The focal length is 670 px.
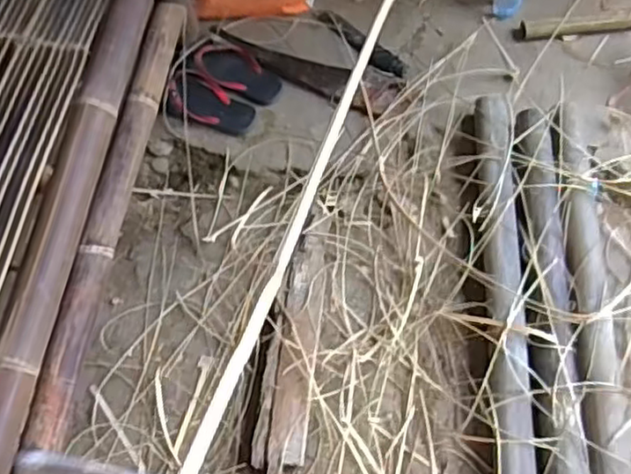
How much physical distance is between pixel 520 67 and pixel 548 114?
0.506ft

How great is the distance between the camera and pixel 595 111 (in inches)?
54.11

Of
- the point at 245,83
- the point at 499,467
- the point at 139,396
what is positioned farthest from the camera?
the point at 245,83

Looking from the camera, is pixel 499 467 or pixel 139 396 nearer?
pixel 499 467

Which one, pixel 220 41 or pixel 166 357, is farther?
pixel 220 41

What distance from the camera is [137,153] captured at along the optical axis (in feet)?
4.344

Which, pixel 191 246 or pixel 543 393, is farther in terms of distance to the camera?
pixel 191 246

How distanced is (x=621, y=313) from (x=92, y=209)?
1.001 meters

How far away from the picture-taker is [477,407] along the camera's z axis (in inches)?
47.63

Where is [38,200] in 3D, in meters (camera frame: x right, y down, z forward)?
(-0.440, -0.060, 1.123)

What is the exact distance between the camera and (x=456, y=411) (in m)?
1.243

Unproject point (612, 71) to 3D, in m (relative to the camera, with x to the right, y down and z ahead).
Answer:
(0.663, -0.369, 1.437)

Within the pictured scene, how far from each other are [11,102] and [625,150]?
1175 millimetres

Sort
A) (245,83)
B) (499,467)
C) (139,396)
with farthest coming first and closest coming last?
(245,83) > (139,396) > (499,467)

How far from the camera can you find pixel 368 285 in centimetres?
134.6

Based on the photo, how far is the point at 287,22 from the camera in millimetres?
1529

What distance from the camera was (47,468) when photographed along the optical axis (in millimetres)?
429

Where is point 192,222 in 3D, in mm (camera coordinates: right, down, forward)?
(-254, -32, 1436)

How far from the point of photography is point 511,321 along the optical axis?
121.4cm

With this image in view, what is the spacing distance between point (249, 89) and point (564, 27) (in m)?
0.716

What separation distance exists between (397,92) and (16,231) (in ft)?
2.582

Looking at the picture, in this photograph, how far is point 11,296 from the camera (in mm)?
1076

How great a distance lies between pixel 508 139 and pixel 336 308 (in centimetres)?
48.3
